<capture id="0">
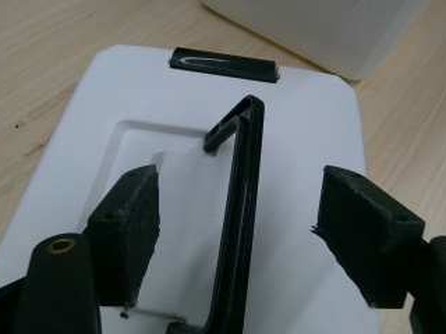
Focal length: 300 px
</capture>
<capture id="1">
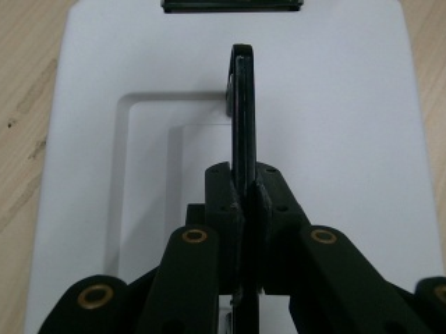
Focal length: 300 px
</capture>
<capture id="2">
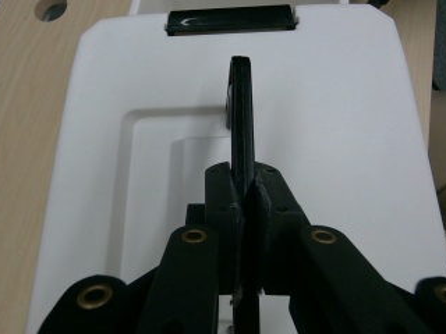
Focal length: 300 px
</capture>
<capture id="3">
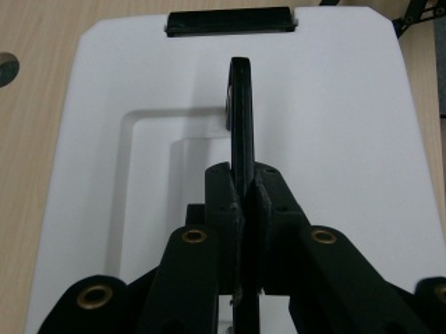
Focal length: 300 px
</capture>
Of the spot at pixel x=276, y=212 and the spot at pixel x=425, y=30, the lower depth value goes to the spot at pixel x=276, y=212.
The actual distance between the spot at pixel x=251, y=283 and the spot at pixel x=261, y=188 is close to 3 cm.
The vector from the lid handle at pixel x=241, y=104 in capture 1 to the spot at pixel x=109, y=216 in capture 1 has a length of 7 cm.
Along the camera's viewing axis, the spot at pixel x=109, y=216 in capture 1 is 12 cm out.
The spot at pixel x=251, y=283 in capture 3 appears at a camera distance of 9 cm.
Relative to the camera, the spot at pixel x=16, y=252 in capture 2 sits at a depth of 34 cm.
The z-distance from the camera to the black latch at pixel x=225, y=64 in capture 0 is 19 cm.
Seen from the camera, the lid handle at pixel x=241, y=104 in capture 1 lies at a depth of 9 cm.
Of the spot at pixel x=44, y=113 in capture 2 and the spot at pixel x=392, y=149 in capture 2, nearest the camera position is the spot at pixel x=392, y=149 in capture 2.
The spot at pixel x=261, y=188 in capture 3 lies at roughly 9 cm from the camera.
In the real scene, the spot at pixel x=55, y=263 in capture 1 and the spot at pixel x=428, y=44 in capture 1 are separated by 23 cm, point to point.
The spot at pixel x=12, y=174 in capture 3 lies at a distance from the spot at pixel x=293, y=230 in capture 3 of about 36 cm.
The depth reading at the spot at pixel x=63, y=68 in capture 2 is 40 cm.
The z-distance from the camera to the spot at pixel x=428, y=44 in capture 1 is 19 cm.
